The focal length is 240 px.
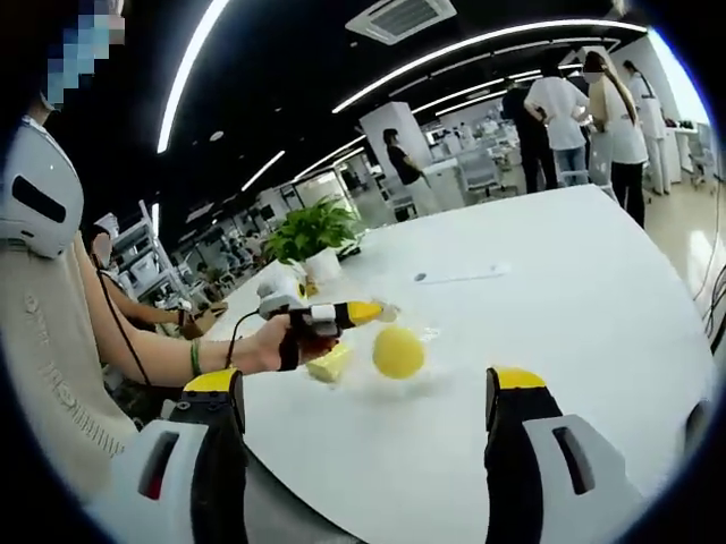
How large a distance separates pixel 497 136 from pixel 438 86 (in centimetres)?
194.1

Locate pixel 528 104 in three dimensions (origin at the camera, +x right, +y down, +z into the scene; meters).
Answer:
(1.609, -1.612, 1.524)

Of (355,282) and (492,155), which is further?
(492,155)

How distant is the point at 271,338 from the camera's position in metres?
0.315

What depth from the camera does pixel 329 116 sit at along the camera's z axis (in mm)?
4151

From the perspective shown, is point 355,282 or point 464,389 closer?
point 464,389

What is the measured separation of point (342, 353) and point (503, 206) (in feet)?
2.825

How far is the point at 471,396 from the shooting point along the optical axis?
0.957 feet

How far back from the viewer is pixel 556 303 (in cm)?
34.2

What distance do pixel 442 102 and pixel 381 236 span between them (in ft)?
19.081

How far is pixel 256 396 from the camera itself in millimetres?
491

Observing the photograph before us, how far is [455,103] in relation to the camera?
4778 millimetres

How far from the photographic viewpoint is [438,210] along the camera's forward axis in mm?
3147

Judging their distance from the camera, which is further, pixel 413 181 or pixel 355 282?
pixel 413 181

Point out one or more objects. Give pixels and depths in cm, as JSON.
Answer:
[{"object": "round yellow silicone block", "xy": [397, 353], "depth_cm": 30.9}]

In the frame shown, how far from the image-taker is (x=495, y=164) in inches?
102.21

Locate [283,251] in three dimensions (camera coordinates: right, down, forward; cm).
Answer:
(-32.8, -6.8, 92.1)

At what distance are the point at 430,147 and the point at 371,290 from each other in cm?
563.9
